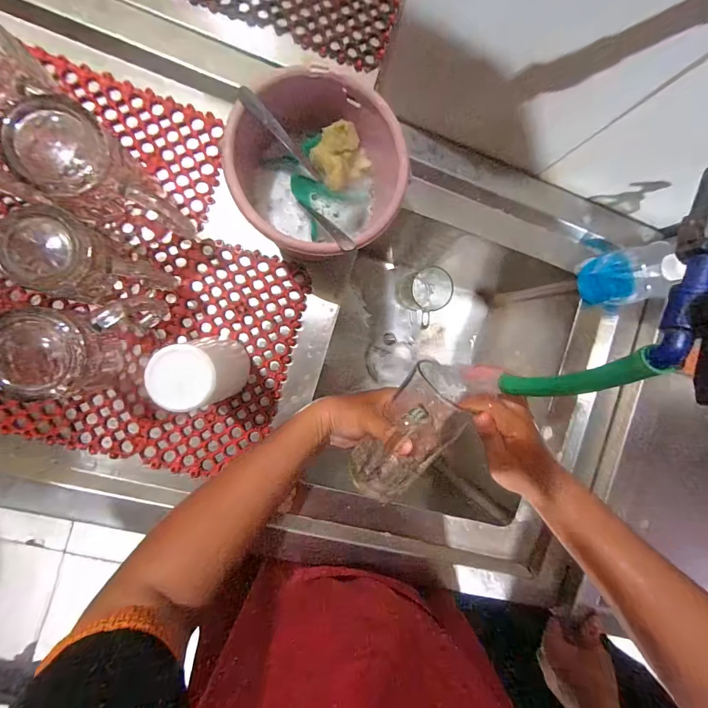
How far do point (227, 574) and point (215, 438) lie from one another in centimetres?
17.7

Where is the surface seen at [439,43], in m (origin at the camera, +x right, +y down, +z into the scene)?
(0.101, -0.363, 0.421)

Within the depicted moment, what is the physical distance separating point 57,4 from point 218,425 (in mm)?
528

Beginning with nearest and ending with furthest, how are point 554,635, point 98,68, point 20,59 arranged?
1. point 20,59
2. point 98,68
3. point 554,635

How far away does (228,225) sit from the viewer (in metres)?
0.457

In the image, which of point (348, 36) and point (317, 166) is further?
point (348, 36)

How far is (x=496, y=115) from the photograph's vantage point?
46.2 centimetres

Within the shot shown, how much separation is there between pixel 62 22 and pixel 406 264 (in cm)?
61.0

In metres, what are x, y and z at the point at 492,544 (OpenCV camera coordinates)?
(0.205, 0.282, 0.534)

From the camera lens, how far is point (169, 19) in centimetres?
43.2

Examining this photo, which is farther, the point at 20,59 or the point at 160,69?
the point at 160,69

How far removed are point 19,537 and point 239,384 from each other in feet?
4.576

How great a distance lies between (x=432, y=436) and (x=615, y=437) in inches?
12.43

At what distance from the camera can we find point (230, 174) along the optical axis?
32.6cm

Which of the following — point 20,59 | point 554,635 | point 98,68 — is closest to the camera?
point 20,59

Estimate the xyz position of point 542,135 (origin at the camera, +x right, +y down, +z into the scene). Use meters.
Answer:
(0.235, -0.273, 0.449)

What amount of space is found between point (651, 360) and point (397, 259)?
60.4 centimetres

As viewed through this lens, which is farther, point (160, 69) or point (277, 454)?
point (160, 69)

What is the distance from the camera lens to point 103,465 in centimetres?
45.0

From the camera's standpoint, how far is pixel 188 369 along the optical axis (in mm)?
314

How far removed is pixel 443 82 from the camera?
446mm

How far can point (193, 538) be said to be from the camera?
337 millimetres

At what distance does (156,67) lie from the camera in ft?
1.420
